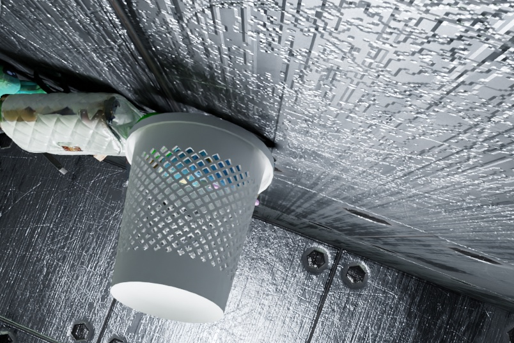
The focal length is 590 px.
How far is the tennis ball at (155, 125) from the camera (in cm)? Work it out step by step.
Opposite edges: (130, 161), (181, 113)
Physical size ≈ 9.7 cm
Size in pixels = √((181 − 130)² + (161 − 113)²) = 70 px
Depth = focal length × physical size ÷ size in pixels = 590 × 9.7 ÷ 70 = 81.8 cm
